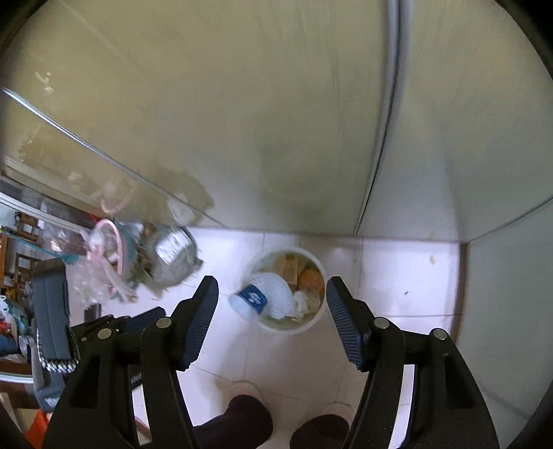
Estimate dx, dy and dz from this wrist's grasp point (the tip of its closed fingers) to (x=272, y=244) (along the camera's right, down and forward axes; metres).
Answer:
(0.006, 0.009, 0.489)

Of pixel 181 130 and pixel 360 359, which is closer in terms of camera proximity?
pixel 360 359

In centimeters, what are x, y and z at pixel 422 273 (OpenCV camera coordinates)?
(42.0, 12.3, 46.8)

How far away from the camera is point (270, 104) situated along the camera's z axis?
14.5 cm

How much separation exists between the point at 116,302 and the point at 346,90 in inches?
44.19

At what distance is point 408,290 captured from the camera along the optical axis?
1.542 ft

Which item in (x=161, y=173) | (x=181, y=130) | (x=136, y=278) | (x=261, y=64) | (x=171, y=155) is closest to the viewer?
(x=261, y=64)

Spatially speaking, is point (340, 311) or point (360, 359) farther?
point (340, 311)

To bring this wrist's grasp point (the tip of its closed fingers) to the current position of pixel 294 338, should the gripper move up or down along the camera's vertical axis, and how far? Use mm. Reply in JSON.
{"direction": "down", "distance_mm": 267}

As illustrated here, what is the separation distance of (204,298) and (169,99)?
0.16 m

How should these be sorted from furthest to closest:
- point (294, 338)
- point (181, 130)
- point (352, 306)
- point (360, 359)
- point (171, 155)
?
1. point (294, 338)
2. point (171, 155)
3. point (181, 130)
4. point (352, 306)
5. point (360, 359)

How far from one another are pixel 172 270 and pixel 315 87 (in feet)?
2.22

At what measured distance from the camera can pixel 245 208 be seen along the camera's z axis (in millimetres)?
433

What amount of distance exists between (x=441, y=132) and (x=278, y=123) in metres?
0.15

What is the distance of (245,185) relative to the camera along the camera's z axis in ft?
1.02

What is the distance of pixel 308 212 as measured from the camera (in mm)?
398

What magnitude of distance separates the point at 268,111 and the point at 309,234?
467mm

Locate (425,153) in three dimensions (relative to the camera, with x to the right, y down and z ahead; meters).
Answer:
(0.155, -0.075, 0.161)

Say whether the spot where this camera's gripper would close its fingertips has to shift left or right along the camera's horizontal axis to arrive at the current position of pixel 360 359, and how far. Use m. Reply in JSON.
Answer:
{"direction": "right", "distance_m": 0.032}

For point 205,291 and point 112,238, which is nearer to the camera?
point 205,291

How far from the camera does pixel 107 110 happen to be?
13.8 cm

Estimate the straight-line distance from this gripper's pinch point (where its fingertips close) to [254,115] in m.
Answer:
0.14

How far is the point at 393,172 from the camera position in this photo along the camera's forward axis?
0.21m

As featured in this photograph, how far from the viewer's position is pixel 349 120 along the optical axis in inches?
5.84

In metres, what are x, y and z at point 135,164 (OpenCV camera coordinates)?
(-0.198, -0.093, 0.258)

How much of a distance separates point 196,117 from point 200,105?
1.8 centimetres

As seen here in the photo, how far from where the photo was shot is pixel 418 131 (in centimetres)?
13.6
